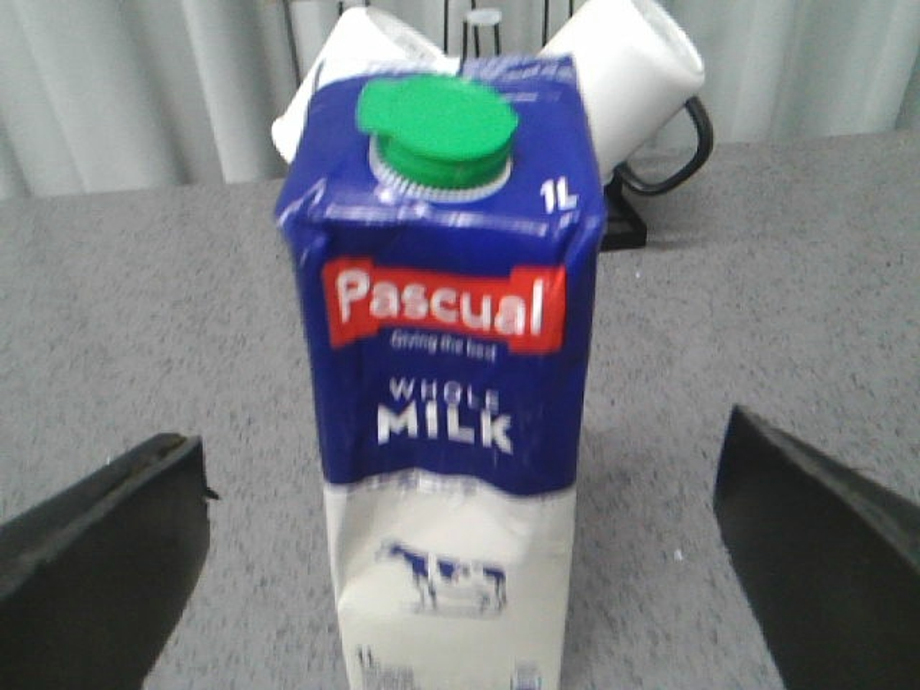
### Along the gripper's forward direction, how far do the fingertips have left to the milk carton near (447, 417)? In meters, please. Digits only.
0.060

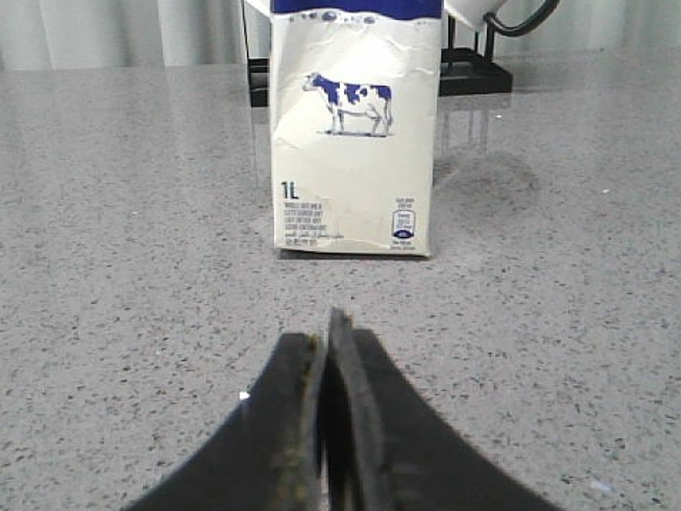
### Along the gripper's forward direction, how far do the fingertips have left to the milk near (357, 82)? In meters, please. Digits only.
0.200

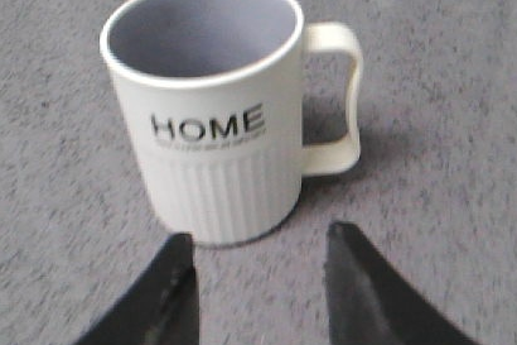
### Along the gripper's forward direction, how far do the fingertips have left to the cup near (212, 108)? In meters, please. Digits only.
0.105

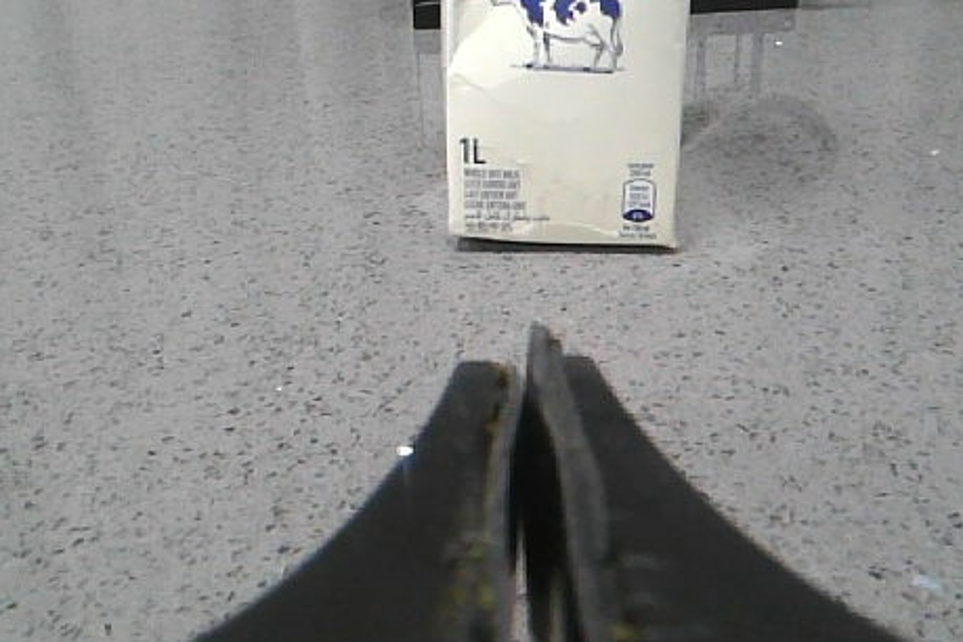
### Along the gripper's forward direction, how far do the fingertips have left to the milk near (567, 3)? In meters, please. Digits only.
0.201

